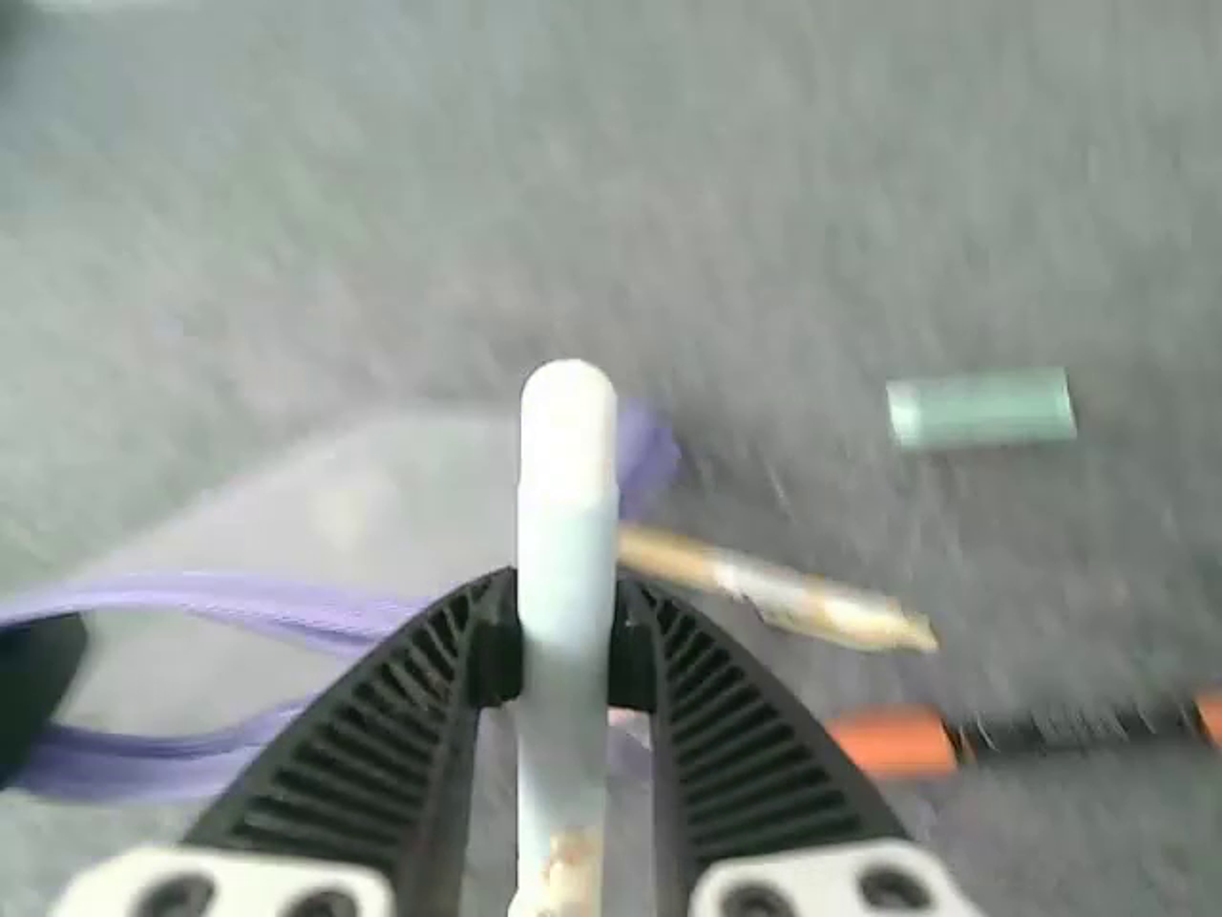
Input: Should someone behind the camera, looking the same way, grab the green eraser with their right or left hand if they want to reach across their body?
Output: left
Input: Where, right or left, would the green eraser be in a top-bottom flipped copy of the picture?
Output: right
